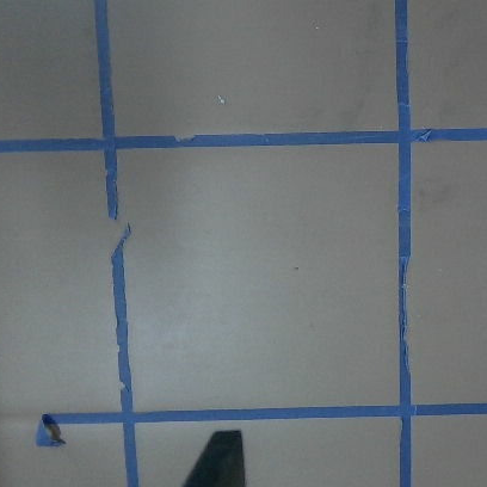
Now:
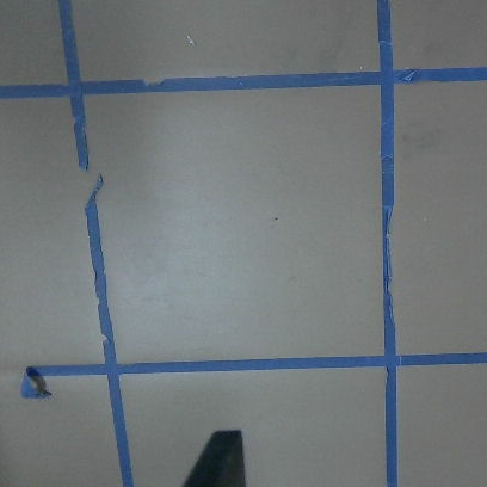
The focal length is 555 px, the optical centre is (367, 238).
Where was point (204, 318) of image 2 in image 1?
[222, 365]
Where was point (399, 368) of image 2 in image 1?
[413, 418]
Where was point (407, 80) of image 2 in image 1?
[424, 139]
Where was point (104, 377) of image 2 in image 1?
[119, 425]
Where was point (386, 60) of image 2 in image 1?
[404, 120]
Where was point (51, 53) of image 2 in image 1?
[89, 109]
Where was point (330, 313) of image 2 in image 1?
[346, 362]
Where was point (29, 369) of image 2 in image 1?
[44, 416]
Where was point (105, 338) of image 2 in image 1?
[123, 385]
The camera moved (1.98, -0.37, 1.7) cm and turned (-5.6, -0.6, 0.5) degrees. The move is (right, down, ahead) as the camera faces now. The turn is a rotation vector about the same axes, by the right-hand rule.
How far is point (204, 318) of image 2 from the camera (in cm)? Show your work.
Match in image 1: (222, 365)
Lens distortion: small
Without the rotation = (222, 365) rotated by (5.6, 0.6, -0.5) degrees = (232, 310)
Parallax in x = 232 - 204 = 28 px
Pixels from centre = 232 - 367 = -135 px
Depth = (focal length * move right - pixels from centre * move ahead) / parallax = (555 * 1.98 - (-135) * 1.7) / 28 = (1098.9 - (-229.5)) / 28 = 1328.4 / 28 = 47.4 cm
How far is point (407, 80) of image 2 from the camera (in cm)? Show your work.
Match in image 1: (424, 139)
Lens distortion: small
Without the rotation = (424, 139) rotated by (5.6, 0.6, -0.5) degrees = (430, 81)
Parallax in x = 430 - 407 = 23 px
Pixels from centre = 430 - 367 = 63 px
Depth = (focal length * move right - pixels from centre * move ahead) / parallax = (555 * 1.98 - 63 * 1.7) / 23 = (1098.9 - 107.1) / 23 = 991.8 / 23 = 43.1 cm
